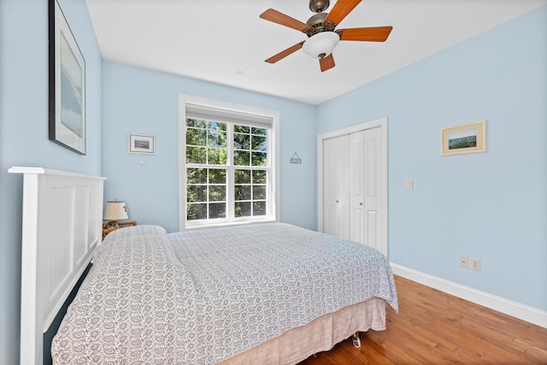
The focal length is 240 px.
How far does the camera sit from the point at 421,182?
2914mm

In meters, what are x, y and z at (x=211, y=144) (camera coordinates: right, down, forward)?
(-0.95, -0.59, 3.69)

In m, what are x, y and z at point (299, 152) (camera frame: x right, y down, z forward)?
(0.48, -0.55, 4.40)

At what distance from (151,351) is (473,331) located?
239 centimetres

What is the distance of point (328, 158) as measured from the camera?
4340mm

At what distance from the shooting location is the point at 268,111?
4.01 m

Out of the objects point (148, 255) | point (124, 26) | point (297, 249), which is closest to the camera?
point (148, 255)

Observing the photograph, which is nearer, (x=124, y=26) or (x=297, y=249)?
(x=297, y=249)

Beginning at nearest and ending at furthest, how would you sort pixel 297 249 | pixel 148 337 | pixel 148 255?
pixel 148 337 < pixel 148 255 < pixel 297 249

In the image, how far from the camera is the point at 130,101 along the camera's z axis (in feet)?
9.85

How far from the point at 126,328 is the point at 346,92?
400 centimetres

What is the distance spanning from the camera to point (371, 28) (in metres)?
1.75

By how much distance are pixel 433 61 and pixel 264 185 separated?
9.34ft

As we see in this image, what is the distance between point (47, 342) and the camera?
3.75ft

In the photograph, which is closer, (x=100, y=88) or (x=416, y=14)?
(x=416, y=14)

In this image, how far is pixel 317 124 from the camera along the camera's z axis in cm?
454

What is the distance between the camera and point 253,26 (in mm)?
2242

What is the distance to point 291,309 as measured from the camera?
1402 millimetres

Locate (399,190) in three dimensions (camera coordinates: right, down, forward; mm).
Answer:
(1657, 101, 3158)

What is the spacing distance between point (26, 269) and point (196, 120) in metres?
3.06

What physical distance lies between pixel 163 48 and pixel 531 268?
414cm

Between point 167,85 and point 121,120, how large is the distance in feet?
2.45

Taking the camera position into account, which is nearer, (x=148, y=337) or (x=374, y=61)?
(x=148, y=337)
